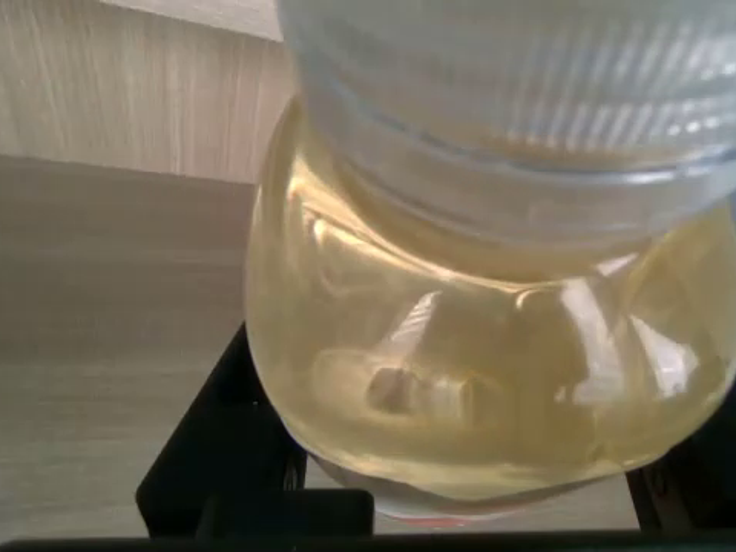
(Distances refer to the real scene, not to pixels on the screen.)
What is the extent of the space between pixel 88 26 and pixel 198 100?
90 mm

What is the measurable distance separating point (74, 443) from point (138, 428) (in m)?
0.038

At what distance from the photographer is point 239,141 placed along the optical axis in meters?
0.475

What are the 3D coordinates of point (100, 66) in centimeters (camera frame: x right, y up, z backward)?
(-21.1, 16.6, -40.9)

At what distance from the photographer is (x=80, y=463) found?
334 mm

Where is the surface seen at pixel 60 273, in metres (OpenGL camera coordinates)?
(-0.243, 0.002, -0.414)

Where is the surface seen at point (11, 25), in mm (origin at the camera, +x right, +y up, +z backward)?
(-258, 182, -380)

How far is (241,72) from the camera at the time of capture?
42.3cm

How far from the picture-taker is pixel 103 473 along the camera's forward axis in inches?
13.15

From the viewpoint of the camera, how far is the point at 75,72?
16.14 inches

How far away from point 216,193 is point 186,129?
0.076 metres

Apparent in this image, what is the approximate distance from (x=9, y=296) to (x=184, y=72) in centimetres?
21.8

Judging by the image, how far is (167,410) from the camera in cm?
37.0

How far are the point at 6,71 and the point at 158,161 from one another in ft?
0.409

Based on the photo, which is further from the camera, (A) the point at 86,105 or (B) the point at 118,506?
(A) the point at 86,105

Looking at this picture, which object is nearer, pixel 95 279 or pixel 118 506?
pixel 118 506

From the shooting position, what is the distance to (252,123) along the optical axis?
460mm

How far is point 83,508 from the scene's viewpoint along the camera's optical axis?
319mm

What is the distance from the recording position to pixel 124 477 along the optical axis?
1.100 feet

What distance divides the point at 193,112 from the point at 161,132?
3.8 cm
